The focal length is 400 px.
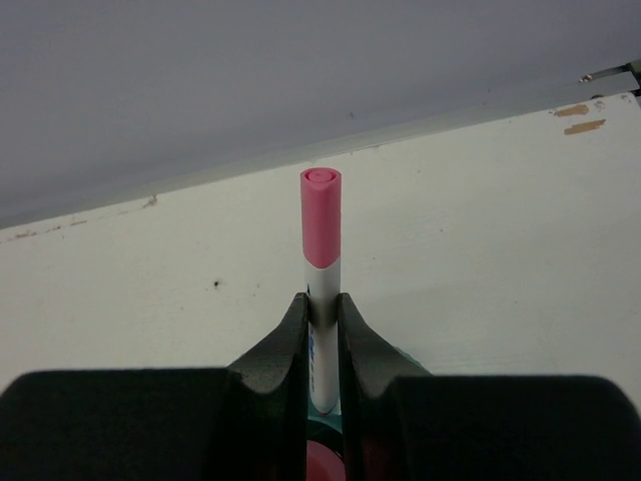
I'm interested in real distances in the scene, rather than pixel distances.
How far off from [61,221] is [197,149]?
6.83 inches

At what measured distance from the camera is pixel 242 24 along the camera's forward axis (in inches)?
10.95

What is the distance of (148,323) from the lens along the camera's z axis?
0.342 metres

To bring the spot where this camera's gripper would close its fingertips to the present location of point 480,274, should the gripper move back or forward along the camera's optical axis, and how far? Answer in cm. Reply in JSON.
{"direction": "forward", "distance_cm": 14.4}

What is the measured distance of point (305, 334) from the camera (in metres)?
0.122

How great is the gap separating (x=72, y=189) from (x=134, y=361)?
0.723 ft

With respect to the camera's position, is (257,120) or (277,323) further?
(257,120)

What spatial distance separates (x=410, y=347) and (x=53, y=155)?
37.6 centimetres

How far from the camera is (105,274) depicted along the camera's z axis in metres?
0.374

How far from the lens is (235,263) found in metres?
0.346

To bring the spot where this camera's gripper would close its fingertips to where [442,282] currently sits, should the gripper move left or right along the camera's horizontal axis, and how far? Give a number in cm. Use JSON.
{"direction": "right", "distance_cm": 8.7}

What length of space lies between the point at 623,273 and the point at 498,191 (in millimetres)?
103

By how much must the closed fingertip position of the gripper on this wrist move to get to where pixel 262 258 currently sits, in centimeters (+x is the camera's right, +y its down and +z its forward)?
(-5.5, -0.8, 19.2)

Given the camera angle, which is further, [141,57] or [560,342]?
[141,57]

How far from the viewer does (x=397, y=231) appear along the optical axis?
12.72 inches

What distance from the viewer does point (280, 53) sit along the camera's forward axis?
30.2cm

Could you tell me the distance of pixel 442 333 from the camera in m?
0.283

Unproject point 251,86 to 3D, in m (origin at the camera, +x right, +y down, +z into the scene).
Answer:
(-0.064, -0.134, 0.328)

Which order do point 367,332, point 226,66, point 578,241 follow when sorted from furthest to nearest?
1. point 226,66
2. point 578,241
3. point 367,332

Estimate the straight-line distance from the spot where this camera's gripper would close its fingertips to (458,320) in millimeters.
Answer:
169

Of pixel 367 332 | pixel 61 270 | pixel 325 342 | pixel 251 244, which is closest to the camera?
pixel 367 332

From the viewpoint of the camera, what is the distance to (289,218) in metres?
0.352

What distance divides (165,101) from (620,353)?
0.389m

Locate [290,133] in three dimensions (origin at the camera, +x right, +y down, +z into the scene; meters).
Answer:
(-0.036, -0.109, 0.381)

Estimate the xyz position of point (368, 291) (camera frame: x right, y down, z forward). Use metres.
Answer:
(0.031, 0.035, 0.308)

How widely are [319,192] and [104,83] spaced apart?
0.936 feet

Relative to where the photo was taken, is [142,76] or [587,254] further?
[142,76]
